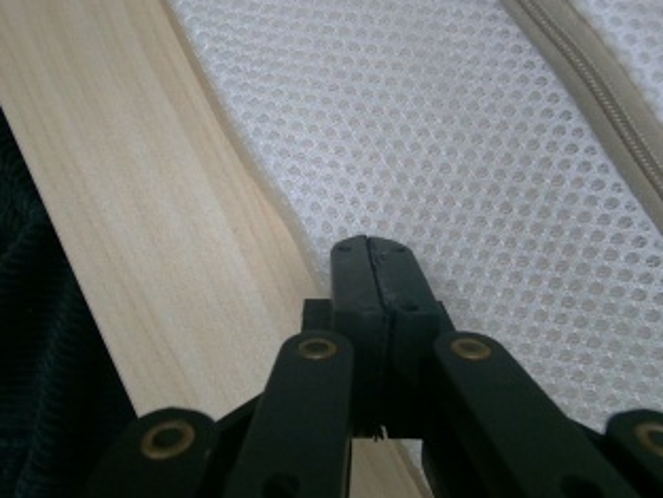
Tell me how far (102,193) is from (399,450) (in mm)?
101

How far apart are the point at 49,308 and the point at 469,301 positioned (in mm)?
125

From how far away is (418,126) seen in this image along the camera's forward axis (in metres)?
0.11

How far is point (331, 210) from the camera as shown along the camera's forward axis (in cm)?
11.4

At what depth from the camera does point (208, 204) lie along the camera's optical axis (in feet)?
0.39

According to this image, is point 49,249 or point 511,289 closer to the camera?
point 511,289

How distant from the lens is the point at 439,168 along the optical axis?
0.368 ft

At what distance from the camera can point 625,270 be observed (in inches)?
4.09

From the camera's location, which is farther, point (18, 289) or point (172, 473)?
point (18, 289)

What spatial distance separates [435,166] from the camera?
0.11 metres

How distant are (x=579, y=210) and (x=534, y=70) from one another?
3.6 cm

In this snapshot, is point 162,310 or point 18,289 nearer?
point 162,310

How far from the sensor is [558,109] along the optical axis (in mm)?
110

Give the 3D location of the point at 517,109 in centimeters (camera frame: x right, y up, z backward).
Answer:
(4.5, 3.4, -11.1)

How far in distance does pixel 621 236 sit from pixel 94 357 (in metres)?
0.15

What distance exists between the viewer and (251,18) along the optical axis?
123 mm

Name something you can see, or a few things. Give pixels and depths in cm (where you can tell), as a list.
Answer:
- zipper (642,130): 10.7 cm
- mesh bag (494,153)

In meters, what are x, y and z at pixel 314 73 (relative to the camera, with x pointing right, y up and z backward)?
(-0.004, 0.045, -0.119)
